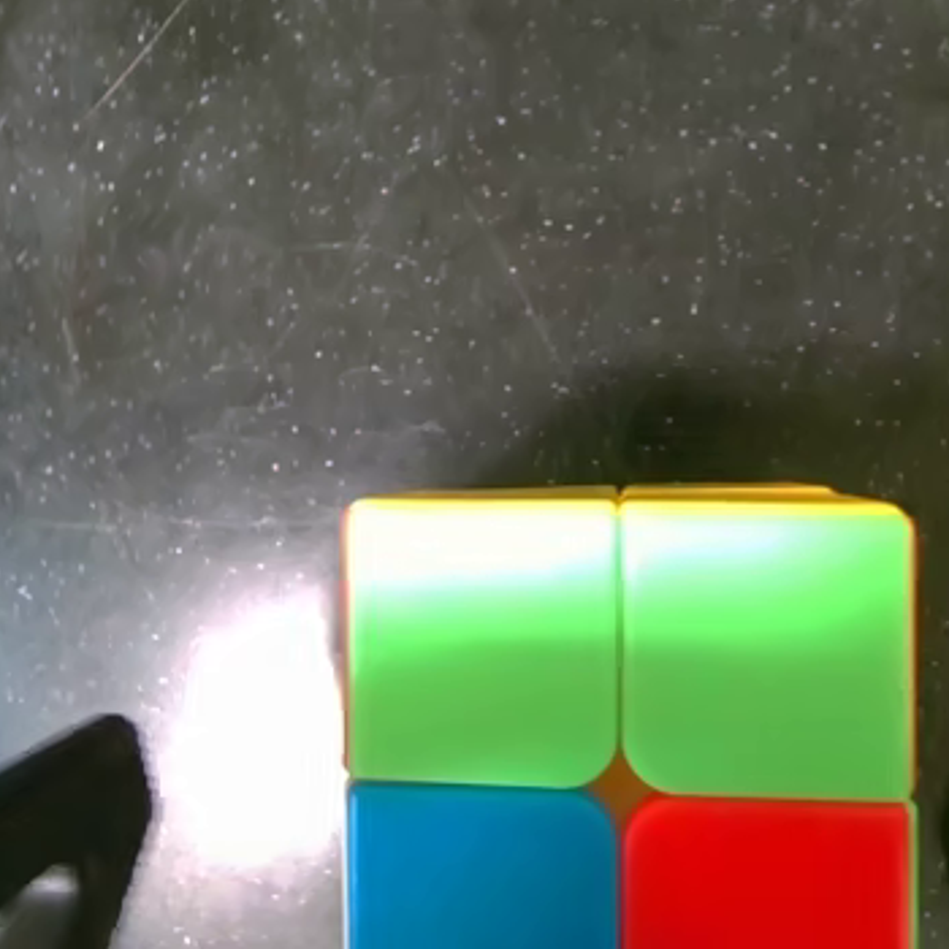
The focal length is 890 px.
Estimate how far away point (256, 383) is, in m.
0.135
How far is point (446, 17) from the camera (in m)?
0.133
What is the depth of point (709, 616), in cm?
7.7
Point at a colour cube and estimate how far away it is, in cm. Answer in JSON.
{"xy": [633, 652], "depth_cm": 7.8}
